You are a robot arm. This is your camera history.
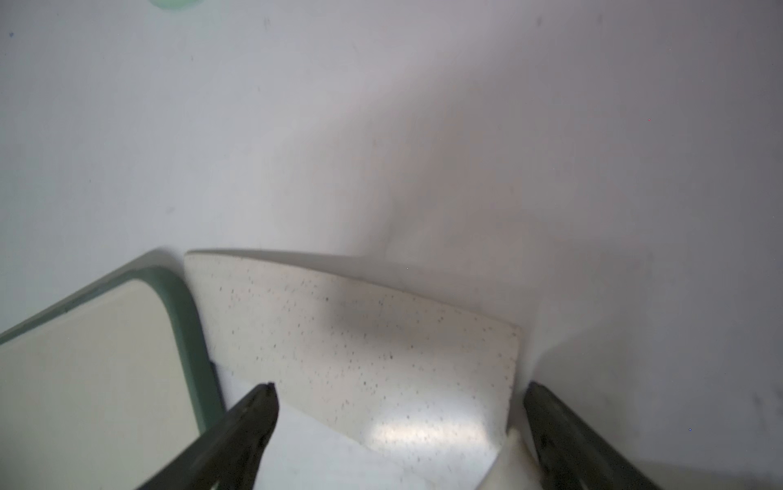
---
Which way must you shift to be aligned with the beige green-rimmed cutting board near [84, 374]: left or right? left
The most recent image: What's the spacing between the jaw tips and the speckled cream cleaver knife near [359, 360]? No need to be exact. approximately 0.03 m
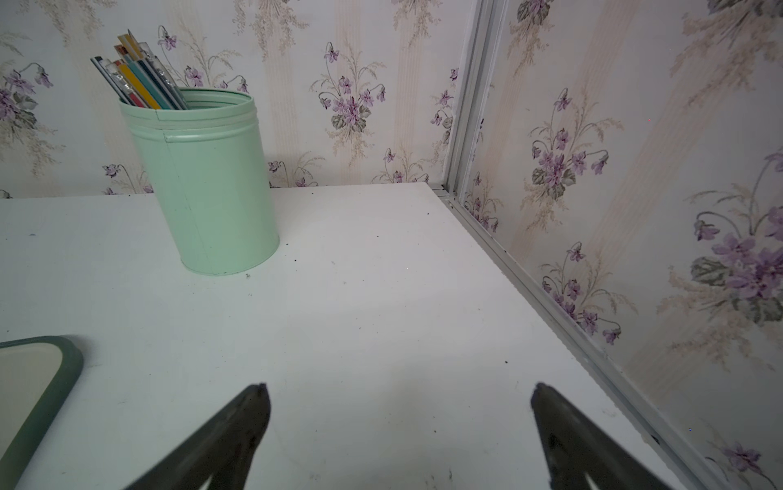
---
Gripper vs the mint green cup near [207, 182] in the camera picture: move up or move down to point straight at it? up
